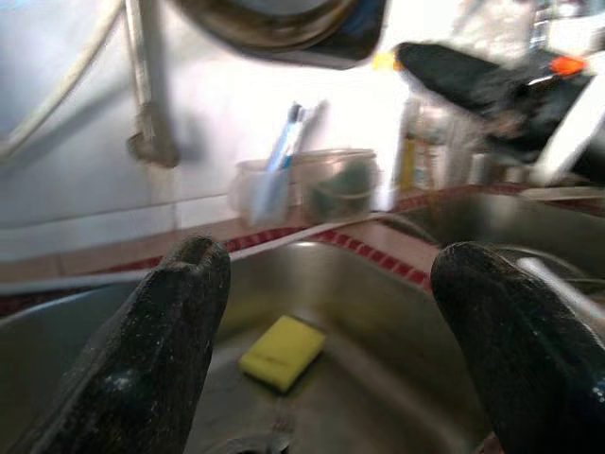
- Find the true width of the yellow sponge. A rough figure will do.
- 9 cm
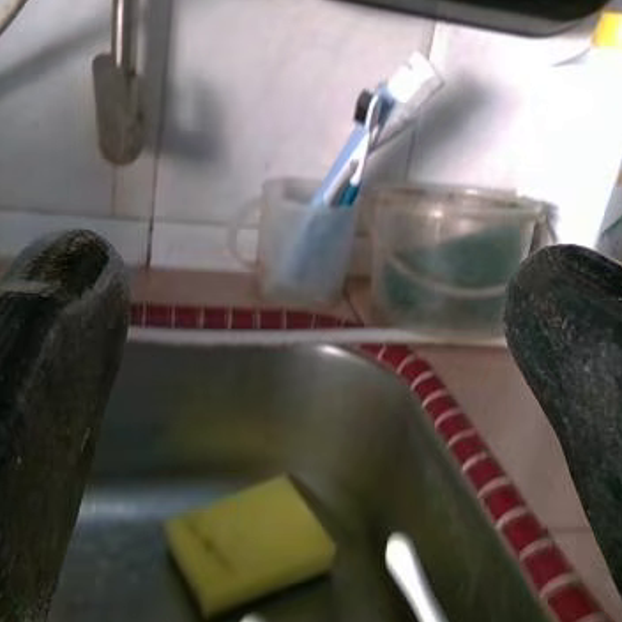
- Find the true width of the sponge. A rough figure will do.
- 7 cm
